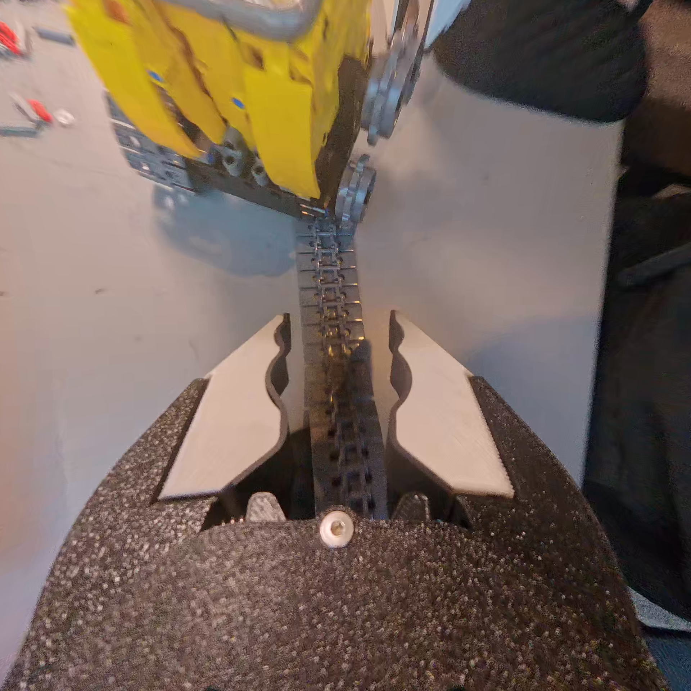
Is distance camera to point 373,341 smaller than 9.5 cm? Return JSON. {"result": false}
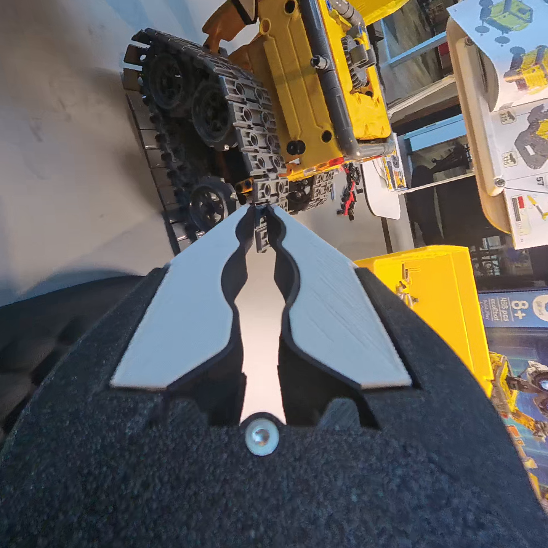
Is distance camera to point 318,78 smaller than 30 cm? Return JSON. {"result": true}
